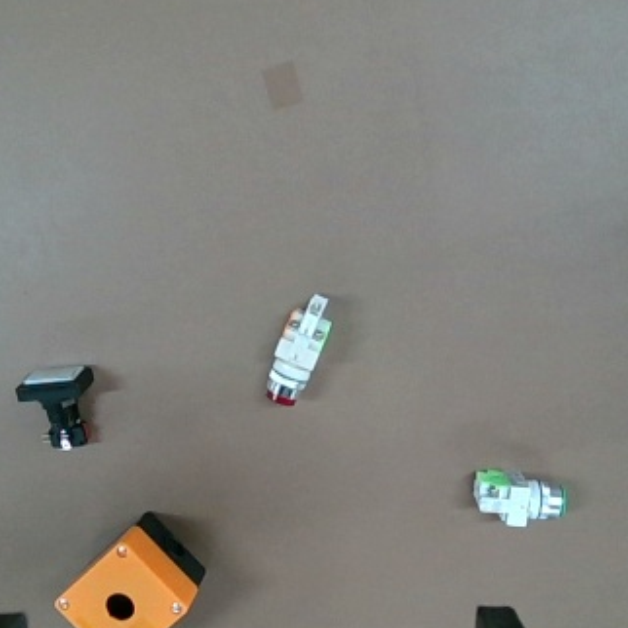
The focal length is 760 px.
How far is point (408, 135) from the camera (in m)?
0.542
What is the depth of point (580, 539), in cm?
57.8
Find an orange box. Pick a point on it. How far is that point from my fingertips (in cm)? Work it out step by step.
Where the fingertips would meet: at (257, 627), depth ≈ 16.4 cm
Orange box: at (139, 588), depth ≈ 55.5 cm
Forward = object depth - fingertip depth = 55.5 - 16.4 = 39.1 cm
Right of the fingertips ≈ -11.1 cm
Down from the fingertips ≈ 11.9 cm
Total distance = sqrt(forward^2 + right^2 + down^2) = sqrt(39.1^2 + (-11.1)^2 + 11.9^2) = 42.4 cm
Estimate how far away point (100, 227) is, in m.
0.577
